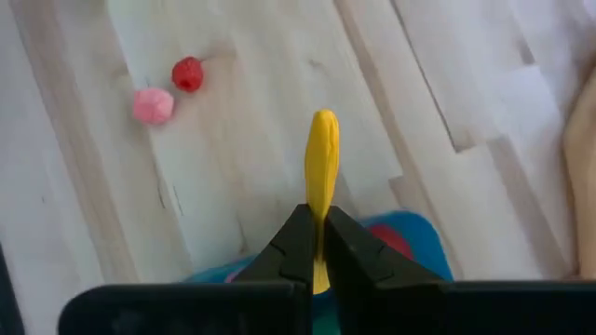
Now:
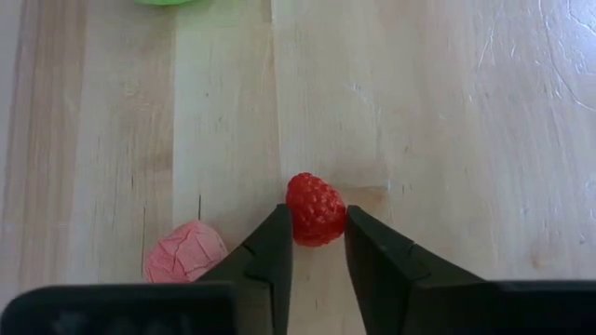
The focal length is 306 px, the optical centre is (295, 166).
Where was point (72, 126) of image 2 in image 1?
[69, 68]
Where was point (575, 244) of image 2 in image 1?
[328, 50]
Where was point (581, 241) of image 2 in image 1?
[331, 48]
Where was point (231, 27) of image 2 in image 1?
out of view
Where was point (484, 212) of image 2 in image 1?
[285, 48]
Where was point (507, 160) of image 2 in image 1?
[291, 20]
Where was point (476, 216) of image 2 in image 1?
[281, 51]
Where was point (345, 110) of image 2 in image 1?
[207, 19]
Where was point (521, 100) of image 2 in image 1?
out of view
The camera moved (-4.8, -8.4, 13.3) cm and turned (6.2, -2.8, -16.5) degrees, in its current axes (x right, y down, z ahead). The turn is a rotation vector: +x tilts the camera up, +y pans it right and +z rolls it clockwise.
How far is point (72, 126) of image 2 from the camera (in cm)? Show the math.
Match in image 1: (69, 68)
Lens distortion: small
Corrected for the turn = (69, 68) rotated by (-6.2, 2.8, 16.5) degrees = (129, 52)
Parallax in y = 52 - 126 = -74 px
Pixels from centre = 52 - 166 = -114 px
Depth = (focal length * move down - pixels from centre * move ahead) / parallax = (306 * (-8.4) - (-114) * 13.3) / (-74) = (-2570.4 - (-1516.2)) / (-74) = -1054.2 / (-74) = 14.2 cm
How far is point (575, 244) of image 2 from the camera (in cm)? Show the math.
Match in image 1: (328, 50)
Lens distortion: small
Corrected for the turn = (328, 50) rotated by (-6.2, 2.8, 16.5) degrees = (368, 101)
Parallax in x = 368 - 575 = -207 px
Pixels from centre = 368 - 295 = 73 px
Depth = (focal length * move right - pixels from centre * move ahead) / parallax = (306 * (-4.8) - 73 * 13.3) / (-207) = (-1468.8 - 970.9) / (-207) = -2439.7 / (-207) = 11.8 cm
